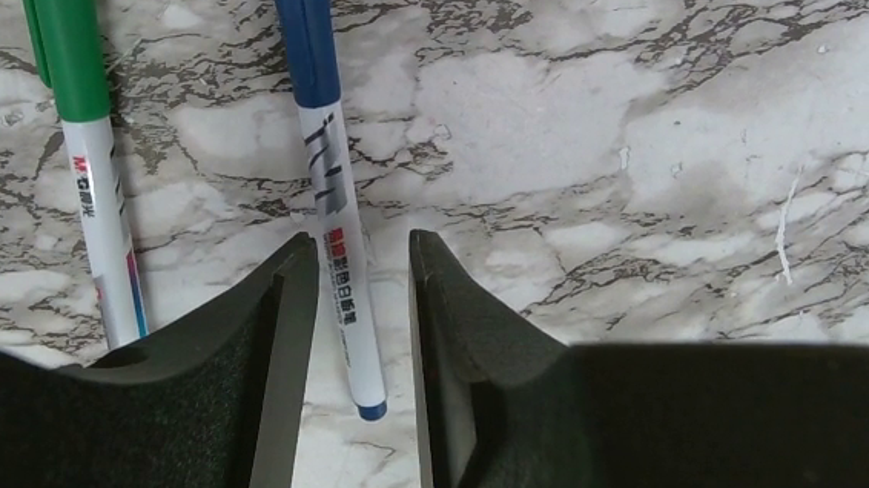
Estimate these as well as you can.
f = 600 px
### Which side of the blue-capped pen at <326, 163>, right or left from the camera's view, can a gripper come in from sideways with no risk of bumping the green-capped pen at <80, 132>?
right

### Seen from the wrist camera, should the robot steer its gripper right or left to approach the green-capped pen at <80, 132>?
left

